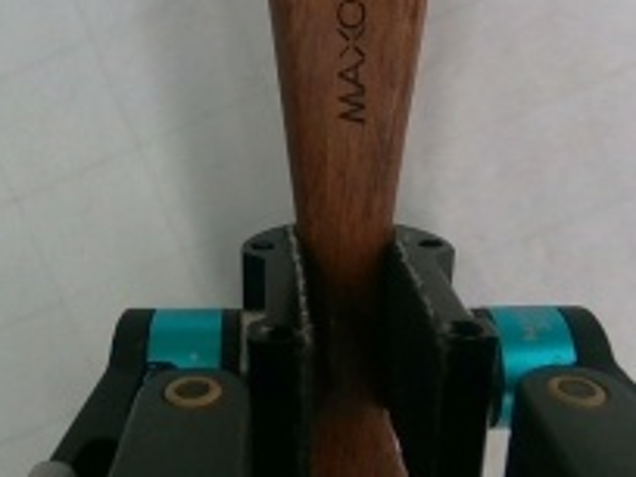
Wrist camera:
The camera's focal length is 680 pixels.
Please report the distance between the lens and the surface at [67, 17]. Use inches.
Depth: 4.3 in.
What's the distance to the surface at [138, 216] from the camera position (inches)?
Around 4.4 in.
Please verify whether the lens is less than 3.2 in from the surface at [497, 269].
No.
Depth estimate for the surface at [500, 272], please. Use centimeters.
Around 11.3 cm.
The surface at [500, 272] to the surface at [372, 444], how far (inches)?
Somewhere around 1.6 in.
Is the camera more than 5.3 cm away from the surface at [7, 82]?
Yes.
